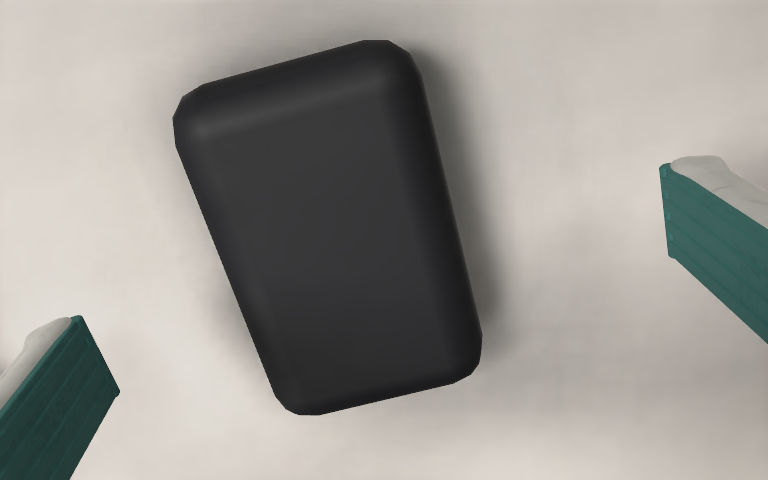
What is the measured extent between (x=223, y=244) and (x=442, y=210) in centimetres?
6.2

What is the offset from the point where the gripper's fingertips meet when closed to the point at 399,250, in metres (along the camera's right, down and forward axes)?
(0.007, -0.008, 0.019)

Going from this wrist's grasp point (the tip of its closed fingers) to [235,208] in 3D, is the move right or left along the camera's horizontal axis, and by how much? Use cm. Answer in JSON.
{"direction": "left", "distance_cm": 3.8}

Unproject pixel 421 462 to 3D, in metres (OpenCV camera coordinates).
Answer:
(0.014, 0.083, 0.256)

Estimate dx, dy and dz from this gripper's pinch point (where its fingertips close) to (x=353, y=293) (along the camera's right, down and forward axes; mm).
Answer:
(-6, 5, 24)

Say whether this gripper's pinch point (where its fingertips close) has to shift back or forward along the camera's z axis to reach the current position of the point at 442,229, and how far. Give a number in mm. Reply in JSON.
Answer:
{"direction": "forward", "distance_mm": 21}

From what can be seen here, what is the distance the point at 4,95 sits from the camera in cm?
19.6

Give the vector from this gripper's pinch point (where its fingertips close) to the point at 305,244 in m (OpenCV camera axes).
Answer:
(-0.019, -0.009, 0.018)

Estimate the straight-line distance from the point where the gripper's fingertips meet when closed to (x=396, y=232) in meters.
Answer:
0.02

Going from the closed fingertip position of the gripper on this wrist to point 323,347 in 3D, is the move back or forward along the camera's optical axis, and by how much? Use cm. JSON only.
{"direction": "forward", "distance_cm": 3.1}

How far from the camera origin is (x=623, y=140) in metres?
0.21

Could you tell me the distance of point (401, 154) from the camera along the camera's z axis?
0.593ft

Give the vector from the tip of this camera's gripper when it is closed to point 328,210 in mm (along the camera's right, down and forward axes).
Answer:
(-13, -19, 14)

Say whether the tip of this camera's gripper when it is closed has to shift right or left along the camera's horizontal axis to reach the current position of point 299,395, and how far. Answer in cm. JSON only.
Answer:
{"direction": "left", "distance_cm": 2.4}

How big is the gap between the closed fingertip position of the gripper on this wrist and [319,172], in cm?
3.3

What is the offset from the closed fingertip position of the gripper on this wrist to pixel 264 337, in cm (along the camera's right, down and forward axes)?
(-3.3, 1.8, 3.1)

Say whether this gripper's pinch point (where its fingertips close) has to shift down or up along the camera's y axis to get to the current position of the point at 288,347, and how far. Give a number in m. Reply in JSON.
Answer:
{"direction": "down", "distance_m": 0.021}

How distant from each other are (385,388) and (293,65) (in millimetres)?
99

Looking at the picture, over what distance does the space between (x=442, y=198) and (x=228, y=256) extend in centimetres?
6.2

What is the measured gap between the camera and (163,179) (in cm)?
20.8
